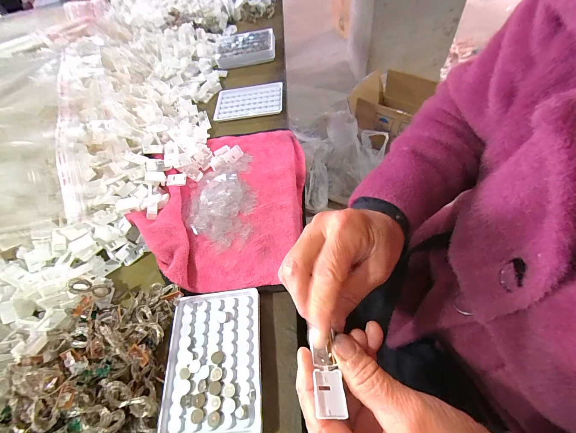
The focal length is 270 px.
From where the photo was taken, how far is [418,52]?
4.824 ft

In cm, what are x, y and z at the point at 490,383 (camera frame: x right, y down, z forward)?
(20.6, 17.0, 27.2)

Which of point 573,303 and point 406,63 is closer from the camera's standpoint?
point 573,303

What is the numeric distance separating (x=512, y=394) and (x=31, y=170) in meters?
0.597

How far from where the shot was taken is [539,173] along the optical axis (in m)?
0.198

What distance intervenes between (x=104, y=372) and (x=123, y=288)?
0.354 feet

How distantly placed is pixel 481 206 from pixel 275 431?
11.12 inches

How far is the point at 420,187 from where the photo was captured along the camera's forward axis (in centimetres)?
26.7

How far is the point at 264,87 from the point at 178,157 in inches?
9.42

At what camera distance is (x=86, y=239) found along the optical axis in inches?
13.34

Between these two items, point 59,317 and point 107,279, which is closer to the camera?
point 59,317

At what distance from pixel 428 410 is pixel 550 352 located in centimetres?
12.0

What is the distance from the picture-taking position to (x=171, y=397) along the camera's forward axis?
255 mm

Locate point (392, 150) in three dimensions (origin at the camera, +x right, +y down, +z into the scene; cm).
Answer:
(12.4, -7.8, 31.9)

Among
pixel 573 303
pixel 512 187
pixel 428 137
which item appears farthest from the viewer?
pixel 428 137

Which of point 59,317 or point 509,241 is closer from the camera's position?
point 509,241

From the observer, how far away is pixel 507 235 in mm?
227

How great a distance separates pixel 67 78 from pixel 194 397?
0.467m

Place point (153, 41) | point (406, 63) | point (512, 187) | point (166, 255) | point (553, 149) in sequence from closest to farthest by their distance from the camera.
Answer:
point (553, 149) → point (512, 187) → point (166, 255) → point (153, 41) → point (406, 63)

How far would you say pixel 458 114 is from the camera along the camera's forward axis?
11.83 inches

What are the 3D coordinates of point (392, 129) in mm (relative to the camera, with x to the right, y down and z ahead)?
(441, -365, 1126)

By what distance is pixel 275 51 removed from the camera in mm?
596

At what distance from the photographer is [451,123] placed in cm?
30.1
